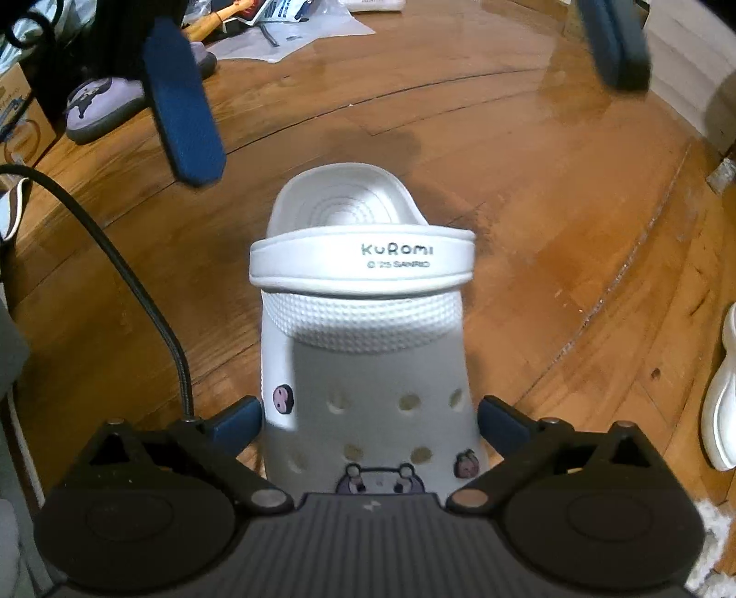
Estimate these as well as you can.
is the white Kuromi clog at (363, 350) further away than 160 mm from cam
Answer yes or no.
No
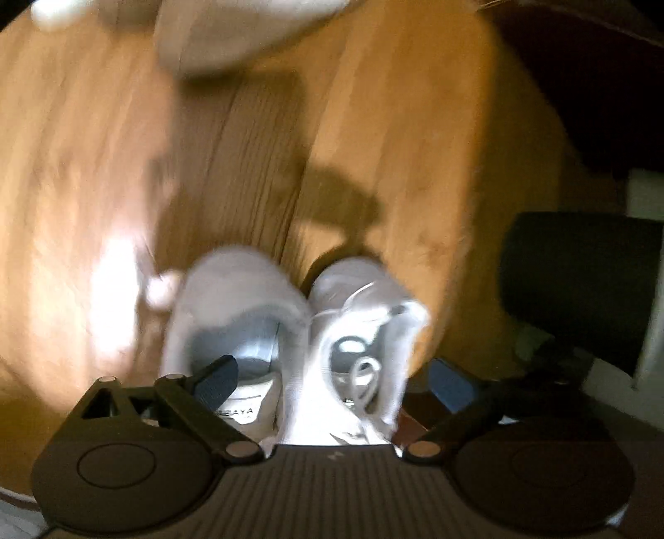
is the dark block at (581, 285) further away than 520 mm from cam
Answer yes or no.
No
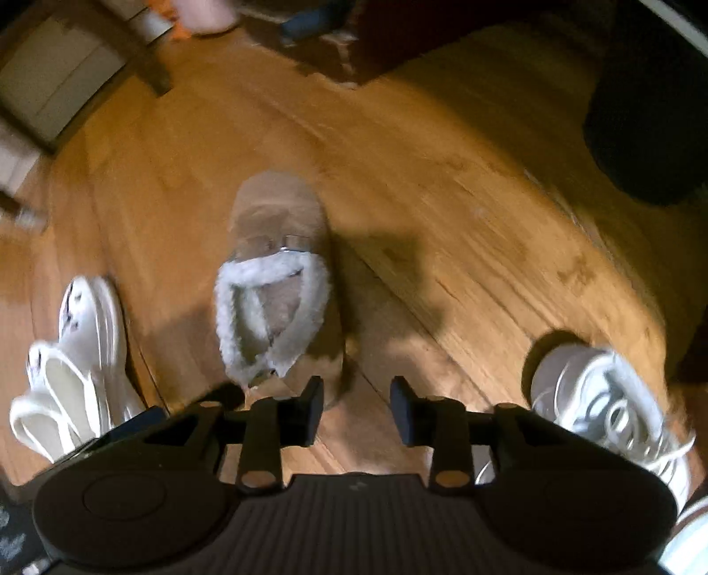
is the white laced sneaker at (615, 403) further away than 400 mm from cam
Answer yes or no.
No
